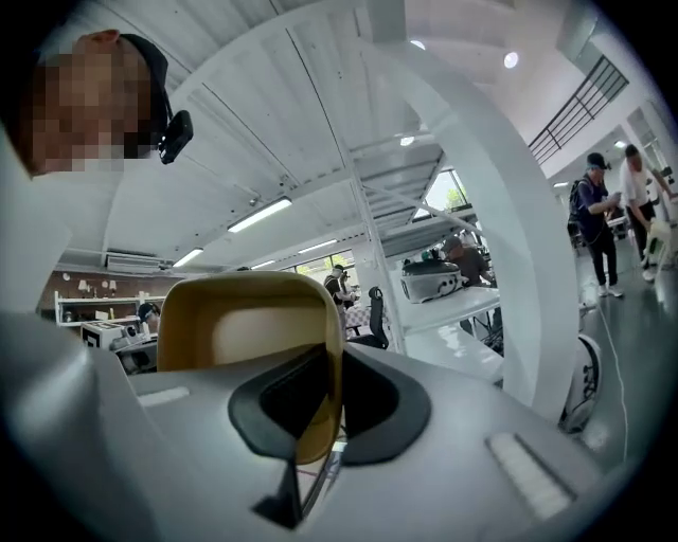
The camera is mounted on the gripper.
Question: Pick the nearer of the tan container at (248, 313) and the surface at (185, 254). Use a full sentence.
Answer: Between the tan container at (248, 313) and the surface at (185, 254), the one closer to the camera is the tan container at (248, 313).

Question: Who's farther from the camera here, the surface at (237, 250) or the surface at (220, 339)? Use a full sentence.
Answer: Of the surface at (237, 250) and the surface at (220, 339), the one farther from the camera is the surface at (237, 250).

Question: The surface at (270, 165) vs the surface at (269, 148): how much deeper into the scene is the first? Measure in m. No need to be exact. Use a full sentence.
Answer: In this image, the surface at (270, 165) is behind the surface at (269, 148) by roughly 0.3 metres.

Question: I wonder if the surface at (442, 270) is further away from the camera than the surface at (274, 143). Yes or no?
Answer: No

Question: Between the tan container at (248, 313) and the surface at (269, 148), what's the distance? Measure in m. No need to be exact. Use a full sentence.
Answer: The direct distance between the tan container at (248, 313) and the surface at (269, 148) works out to 2.1 metres.

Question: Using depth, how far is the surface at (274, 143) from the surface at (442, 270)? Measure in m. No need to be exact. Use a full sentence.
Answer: distance from the surface at (274, 143) to the surface at (442, 270) is roughly 2.1 metres

